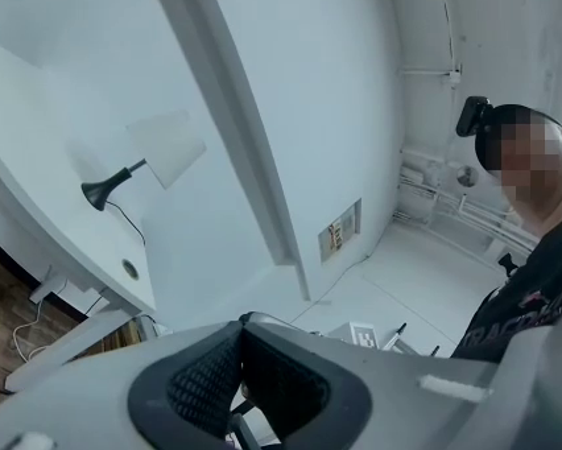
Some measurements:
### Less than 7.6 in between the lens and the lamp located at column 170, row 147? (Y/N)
N.

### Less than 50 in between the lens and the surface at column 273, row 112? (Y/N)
Y.

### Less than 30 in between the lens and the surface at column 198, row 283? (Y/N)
N.

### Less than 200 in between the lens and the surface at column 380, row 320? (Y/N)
Y.

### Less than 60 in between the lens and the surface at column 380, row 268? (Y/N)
N.

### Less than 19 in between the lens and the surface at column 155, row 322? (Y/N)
N.

